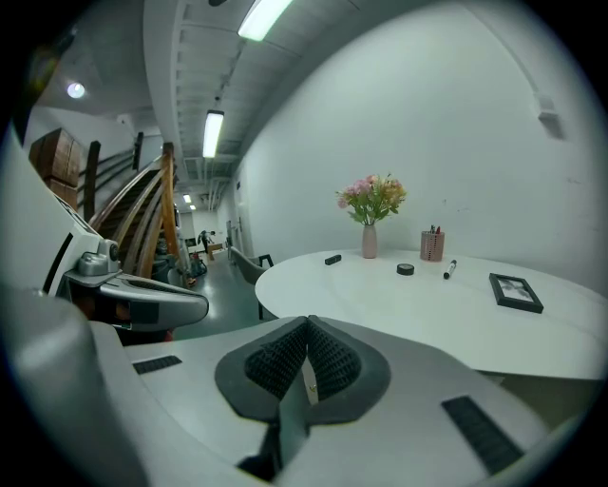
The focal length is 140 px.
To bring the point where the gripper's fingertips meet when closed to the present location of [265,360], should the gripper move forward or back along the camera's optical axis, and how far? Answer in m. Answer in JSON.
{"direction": "back", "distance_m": 0.049}

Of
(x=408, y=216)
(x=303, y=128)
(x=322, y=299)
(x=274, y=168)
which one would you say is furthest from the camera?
(x=274, y=168)

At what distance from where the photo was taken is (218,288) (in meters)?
2.193

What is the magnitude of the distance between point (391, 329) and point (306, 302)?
0.572 feet

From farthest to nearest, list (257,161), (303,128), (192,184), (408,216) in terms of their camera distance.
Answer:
(192,184) → (257,161) → (303,128) → (408,216)

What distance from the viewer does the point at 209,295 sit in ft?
6.341

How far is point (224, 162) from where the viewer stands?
9.088 ft

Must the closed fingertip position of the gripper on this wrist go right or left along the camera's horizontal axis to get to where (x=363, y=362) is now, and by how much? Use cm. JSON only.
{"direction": "right", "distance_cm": 3.1}

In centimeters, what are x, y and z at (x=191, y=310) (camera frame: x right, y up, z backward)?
(-10.7, -6.3, -10.5)

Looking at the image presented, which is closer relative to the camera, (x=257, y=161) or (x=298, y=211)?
(x=298, y=211)

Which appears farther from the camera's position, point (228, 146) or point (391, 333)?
point (228, 146)

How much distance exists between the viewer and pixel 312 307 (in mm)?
278

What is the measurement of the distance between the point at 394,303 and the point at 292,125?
1.545m

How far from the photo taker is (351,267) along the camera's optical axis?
0.479 metres

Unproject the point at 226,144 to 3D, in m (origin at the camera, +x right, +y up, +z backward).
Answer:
(-1.652, 2.039, -2.411)

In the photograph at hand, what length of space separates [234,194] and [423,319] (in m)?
4.035

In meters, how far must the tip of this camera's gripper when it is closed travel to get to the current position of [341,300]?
0.218

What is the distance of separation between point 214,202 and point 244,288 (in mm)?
3468

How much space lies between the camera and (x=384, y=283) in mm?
336

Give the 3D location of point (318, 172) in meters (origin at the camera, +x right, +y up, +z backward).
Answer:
(0.091, 0.513, -0.993)

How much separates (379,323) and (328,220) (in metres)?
0.853

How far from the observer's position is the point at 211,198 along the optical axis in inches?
157.35

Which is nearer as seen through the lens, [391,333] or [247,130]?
[391,333]

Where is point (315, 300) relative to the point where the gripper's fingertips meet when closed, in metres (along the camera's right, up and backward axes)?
(0.028, -0.075, -0.198)

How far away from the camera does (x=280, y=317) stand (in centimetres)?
25.2

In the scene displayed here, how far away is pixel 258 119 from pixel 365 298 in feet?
8.368

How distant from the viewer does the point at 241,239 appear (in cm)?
345.4
